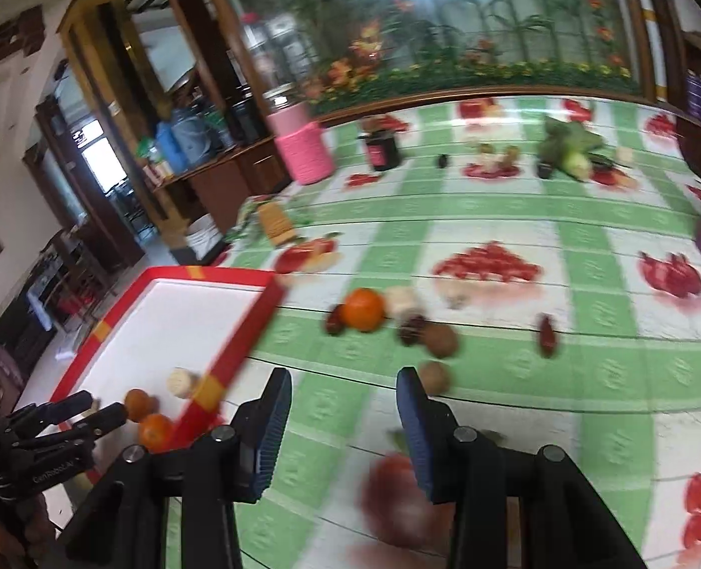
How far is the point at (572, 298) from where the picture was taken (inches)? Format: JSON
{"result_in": 7.4}
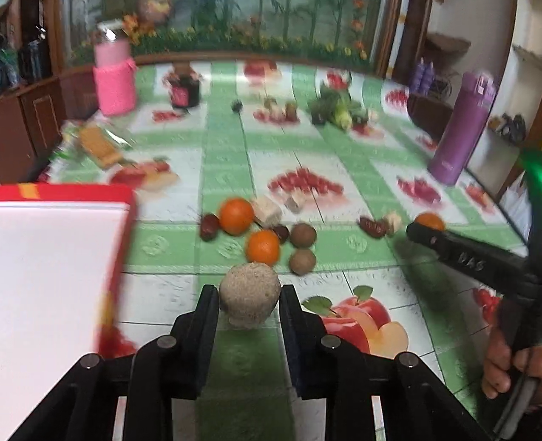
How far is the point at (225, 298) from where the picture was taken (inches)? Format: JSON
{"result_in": 4.5}
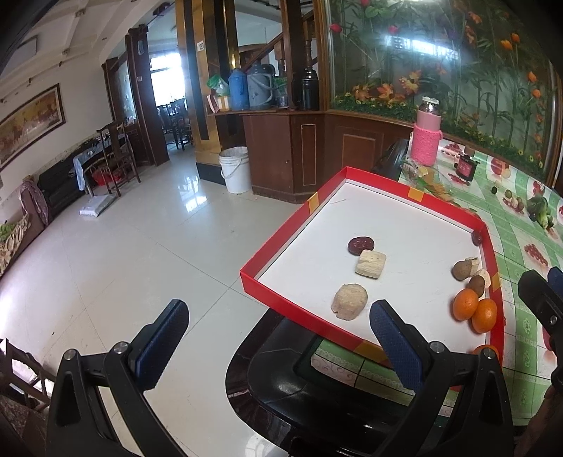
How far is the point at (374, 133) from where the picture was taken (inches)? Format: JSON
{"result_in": 46.1}
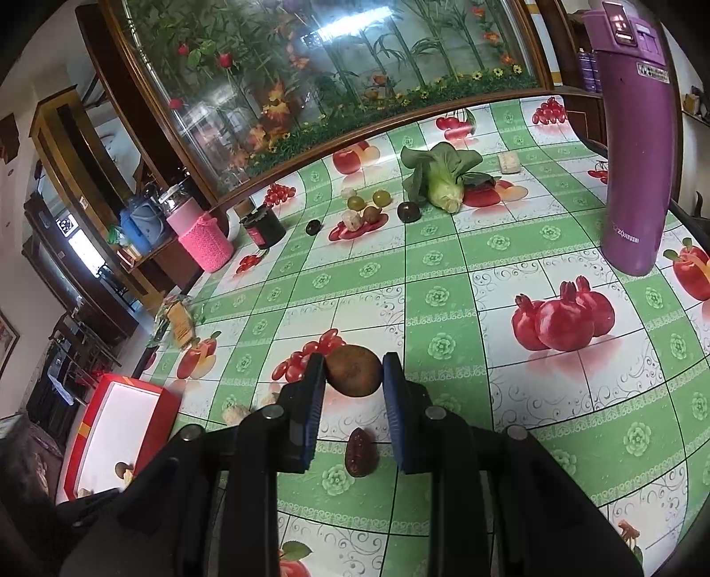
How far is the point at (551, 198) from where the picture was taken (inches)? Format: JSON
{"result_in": 9.5}
